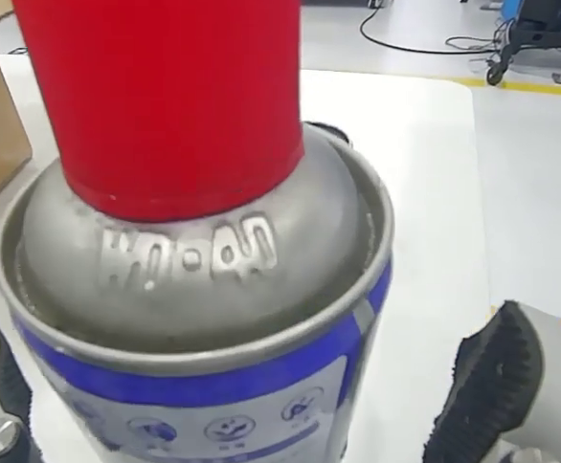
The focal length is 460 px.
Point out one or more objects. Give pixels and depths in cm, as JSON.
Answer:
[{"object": "spray can", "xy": [190, 308], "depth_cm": 5.9}]

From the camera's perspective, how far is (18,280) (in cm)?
6.9

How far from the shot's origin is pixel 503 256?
1288mm

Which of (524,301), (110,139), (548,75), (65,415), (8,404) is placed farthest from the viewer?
(548,75)

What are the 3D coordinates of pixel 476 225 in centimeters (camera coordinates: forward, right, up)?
(30.9, 12.7, 0.3)

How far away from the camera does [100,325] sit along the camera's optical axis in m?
0.06

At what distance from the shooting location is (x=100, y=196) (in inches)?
2.45

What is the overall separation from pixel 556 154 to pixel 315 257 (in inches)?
75.62

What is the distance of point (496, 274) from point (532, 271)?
102 millimetres

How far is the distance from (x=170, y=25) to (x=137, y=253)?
0.03 m

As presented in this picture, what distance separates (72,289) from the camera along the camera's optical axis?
6.2 cm

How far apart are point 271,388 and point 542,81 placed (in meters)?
2.54

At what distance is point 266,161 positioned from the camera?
64 millimetres

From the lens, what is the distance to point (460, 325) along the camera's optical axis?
24.6 cm

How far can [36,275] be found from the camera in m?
0.07

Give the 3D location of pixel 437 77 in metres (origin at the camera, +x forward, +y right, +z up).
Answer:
(2.285, 0.729, 0.714)

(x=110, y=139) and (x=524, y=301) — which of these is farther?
(x=524, y=301)

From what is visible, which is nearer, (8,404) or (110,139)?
(110,139)
